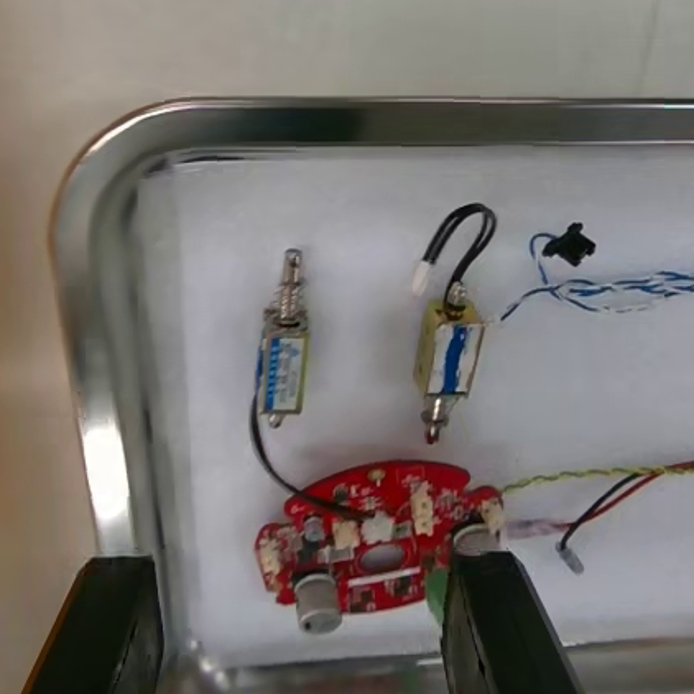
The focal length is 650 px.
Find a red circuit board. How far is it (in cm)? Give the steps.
Location: (411, 522)
Edge pixels: (256, 557), (459, 523)
Apparent span = √((459 − 256)² + (557 − 523)²) = 206 px
Actual span ≈ 7.5 cm
Depth = focal length × actual span / apparent span = 650 × 7.5 / 206 = 23.7 cm
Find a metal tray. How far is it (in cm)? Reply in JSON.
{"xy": [92, 214], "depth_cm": 16.2}
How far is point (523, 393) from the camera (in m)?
0.229
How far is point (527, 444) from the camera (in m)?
0.238
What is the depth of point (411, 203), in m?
0.196
